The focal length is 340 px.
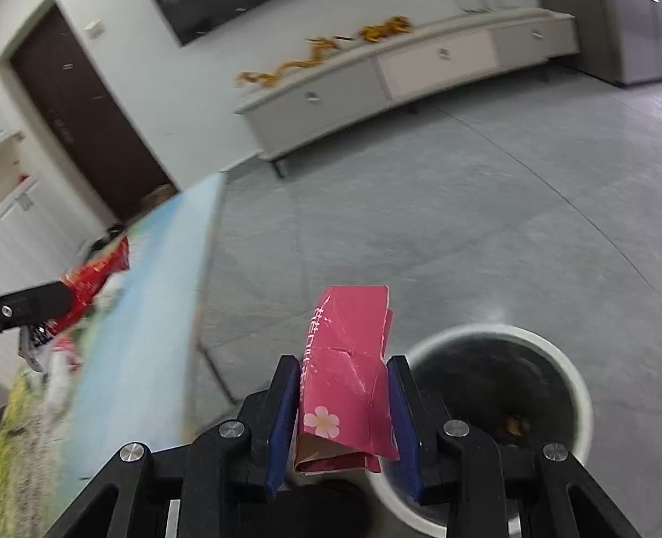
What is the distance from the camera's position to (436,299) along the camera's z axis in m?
0.755

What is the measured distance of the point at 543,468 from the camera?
0.196ft

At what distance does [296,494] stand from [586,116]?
160.6 cm

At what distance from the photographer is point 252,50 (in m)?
1.377

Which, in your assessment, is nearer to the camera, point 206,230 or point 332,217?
point 206,230

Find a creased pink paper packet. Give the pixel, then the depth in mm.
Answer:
[347,369], 115 mm

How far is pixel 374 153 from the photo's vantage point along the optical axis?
137.5 cm

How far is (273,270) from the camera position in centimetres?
108.7

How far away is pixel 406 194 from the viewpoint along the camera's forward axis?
3.541ft

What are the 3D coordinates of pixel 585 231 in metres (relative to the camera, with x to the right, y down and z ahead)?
(0.659, -0.106, 0.688)

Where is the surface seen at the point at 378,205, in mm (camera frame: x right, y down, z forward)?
(157, -210, 1102)

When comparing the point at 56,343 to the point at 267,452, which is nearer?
the point at 267,452

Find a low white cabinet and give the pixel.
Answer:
[402,63]

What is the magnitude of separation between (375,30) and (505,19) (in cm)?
64.8

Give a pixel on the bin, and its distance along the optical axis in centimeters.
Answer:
(580, 392), 26.7 centimeters

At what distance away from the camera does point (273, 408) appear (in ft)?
0.301

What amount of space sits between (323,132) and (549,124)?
98.6 cm

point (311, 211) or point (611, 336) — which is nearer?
point (611, 336)

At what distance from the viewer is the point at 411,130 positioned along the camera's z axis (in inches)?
54.98

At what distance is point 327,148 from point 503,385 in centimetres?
143.9
